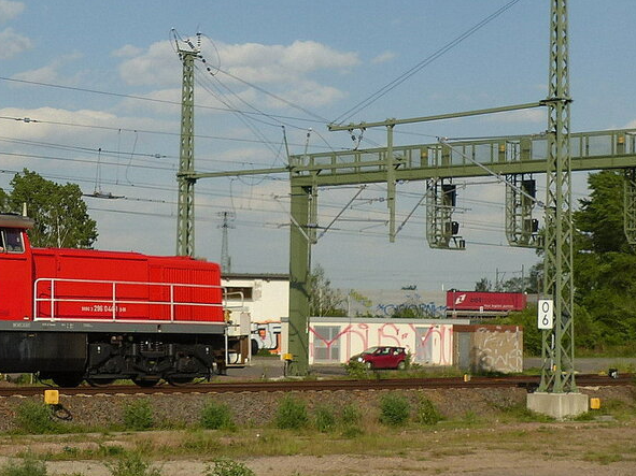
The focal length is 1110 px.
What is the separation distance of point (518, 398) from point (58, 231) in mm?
50508

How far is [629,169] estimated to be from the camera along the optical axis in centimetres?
3713

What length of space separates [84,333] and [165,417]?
3.73 m

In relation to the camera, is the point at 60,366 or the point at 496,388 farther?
the point at 496,388

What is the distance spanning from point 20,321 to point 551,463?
41.4 feet

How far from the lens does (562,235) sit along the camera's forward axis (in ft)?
96.0

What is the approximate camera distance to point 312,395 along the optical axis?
27.7 m

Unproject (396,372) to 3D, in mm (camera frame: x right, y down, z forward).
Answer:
(4065, 7032, 58751)

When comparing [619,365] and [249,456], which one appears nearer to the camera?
[249,456]

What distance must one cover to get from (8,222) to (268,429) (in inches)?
306

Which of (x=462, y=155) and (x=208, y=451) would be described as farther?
(x=462, y=155)

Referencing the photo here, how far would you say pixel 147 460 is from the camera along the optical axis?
1810 centimetres

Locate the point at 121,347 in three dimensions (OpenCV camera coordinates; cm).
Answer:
(-499, 279, 2792)

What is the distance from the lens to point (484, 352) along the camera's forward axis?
2456 inches

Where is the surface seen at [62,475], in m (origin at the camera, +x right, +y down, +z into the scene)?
(-3.66, 3.42, 15.76)

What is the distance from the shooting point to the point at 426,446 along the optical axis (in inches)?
889

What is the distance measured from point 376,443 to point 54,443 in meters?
6.54

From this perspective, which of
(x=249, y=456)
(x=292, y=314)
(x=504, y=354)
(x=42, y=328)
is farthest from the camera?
(x=504, y=354)

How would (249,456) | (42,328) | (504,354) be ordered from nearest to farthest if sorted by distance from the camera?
(249,456) → (42,328) → (504,354)

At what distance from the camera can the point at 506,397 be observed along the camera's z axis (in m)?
32.2

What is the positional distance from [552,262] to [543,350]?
2406 millimetres

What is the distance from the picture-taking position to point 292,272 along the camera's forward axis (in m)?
43.4

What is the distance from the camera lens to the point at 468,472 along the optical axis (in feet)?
59.9
